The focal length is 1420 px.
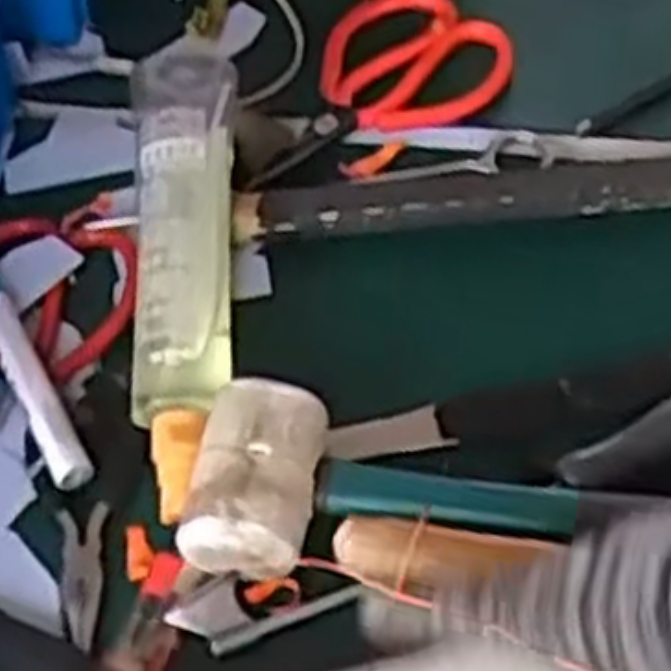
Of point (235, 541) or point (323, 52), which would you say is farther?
point (323, 52)

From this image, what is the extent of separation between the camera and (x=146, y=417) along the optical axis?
0.592 metres

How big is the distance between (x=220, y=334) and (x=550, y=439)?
146mm

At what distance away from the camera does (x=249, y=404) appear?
55.1 cm

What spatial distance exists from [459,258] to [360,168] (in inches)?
2.82

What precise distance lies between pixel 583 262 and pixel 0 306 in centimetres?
25.8

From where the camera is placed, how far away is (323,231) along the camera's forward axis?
64.8 centimetres

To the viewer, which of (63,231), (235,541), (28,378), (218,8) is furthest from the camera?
(218,8)

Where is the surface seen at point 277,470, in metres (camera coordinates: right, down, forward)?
(-0.021, 0.051, 0.541)

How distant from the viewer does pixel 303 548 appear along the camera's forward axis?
0.546 metres

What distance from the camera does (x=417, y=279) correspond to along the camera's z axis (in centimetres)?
65.3

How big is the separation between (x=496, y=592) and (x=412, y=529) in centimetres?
7.8

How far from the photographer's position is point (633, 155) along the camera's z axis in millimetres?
663

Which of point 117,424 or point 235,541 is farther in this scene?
point 117,424

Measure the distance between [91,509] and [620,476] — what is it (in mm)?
210

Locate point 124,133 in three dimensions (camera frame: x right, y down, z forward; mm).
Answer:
(-102, -98, 697)

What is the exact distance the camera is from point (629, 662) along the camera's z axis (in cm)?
43.8

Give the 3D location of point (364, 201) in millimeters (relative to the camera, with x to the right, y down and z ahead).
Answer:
(13, -62, 656)

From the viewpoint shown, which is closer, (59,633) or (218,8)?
(59,633)

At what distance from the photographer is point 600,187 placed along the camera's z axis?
647mm

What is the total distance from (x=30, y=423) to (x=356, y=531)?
14.6cm

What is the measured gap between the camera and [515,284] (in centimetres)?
65.1

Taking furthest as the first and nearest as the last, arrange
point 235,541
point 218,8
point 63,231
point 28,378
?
point 218,8
point 63,231
point 28,378
point 235,541
